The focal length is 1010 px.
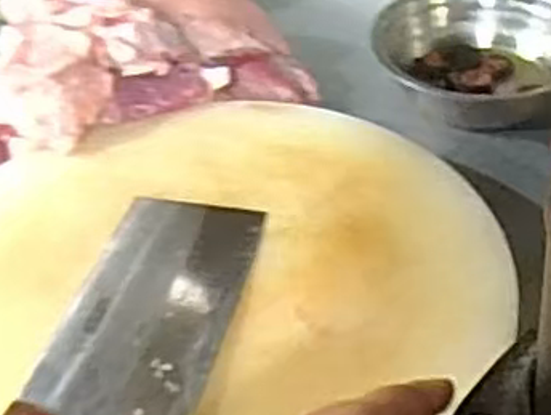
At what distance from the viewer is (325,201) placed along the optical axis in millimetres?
742

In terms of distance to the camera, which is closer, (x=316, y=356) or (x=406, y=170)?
(x=316, y=356)

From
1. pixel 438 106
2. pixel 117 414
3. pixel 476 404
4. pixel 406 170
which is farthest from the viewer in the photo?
pixel 438 106

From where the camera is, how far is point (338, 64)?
3.251ft

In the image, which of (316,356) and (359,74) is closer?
(316,356)

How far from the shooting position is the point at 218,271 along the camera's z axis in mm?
693

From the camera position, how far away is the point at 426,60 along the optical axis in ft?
3.057

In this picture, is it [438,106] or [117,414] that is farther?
[438,106]

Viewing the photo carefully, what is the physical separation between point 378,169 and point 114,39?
0.248 meters

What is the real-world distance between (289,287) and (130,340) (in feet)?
0.352

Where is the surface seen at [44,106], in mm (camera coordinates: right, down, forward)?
(-177, -79, 797)

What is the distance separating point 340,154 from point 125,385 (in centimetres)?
25.5

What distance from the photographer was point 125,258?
0.700 metres

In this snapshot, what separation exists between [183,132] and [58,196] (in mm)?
114

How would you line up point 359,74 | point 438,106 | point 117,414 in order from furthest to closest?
point 359,74 > point 438,106 > point 117,414

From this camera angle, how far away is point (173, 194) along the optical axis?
0.754 metres

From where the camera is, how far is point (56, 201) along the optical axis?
74.1cm

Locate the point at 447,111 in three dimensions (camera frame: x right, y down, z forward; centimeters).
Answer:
(15.4, -8.6, 88.5)

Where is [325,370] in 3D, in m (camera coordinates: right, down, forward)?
(0.031, 0.099, 0.619)

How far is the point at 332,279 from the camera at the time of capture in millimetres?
675

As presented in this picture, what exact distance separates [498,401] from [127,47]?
51.8cm

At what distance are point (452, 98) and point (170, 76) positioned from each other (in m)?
0.248

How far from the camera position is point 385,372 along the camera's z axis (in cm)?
61.3
